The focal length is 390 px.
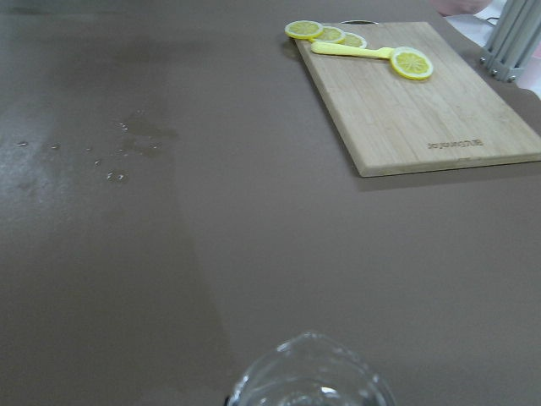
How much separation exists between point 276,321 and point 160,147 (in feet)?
0.77

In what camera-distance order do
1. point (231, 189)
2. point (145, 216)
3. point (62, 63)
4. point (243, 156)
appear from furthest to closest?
point (62, 63), point (243, 156), point (231, 189), point (145, 216)

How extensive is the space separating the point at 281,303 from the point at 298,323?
0.02 m

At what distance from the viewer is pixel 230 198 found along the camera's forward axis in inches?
15.38

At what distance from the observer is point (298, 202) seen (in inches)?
15.54

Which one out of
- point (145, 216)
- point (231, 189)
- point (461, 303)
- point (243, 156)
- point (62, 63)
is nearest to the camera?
point (461, 303)

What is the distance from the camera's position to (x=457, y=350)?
30.6 cm

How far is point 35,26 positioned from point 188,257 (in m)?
0.48

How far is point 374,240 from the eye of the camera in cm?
37.1

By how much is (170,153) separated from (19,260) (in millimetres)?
174

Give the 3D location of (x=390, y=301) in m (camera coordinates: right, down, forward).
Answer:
(0.101, 0.084, 0.330)

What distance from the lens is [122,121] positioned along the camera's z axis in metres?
0.45

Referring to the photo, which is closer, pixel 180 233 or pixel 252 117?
pixel 180 233

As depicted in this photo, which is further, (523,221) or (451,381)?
(523,221)

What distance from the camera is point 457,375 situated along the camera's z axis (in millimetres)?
294

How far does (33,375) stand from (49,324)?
0.04 metres

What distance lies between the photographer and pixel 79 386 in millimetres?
267

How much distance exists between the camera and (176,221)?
1.201 ft

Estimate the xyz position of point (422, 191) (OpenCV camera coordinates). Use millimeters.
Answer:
(162, -11, 419)

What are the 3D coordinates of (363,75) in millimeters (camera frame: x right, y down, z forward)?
(126, -171, 532)

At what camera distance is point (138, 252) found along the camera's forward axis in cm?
34.1

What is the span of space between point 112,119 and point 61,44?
19.7 centimetres

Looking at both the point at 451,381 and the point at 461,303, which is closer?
the point at 451,381
